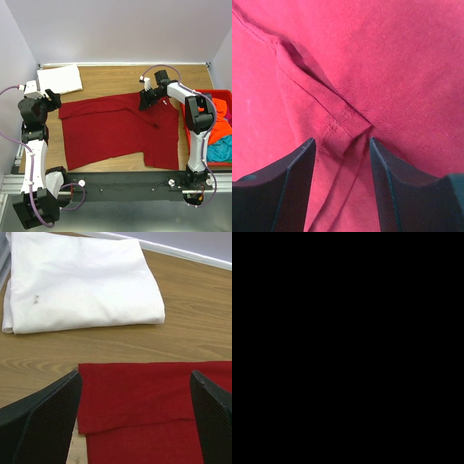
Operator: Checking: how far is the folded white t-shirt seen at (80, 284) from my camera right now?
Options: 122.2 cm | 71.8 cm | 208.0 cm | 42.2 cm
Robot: 42.2 cm
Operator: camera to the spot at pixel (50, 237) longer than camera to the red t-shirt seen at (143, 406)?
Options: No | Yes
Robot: Yes
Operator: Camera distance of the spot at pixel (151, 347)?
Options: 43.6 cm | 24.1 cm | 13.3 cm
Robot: 43.6 cm
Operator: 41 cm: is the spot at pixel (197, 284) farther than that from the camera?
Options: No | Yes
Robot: Yes
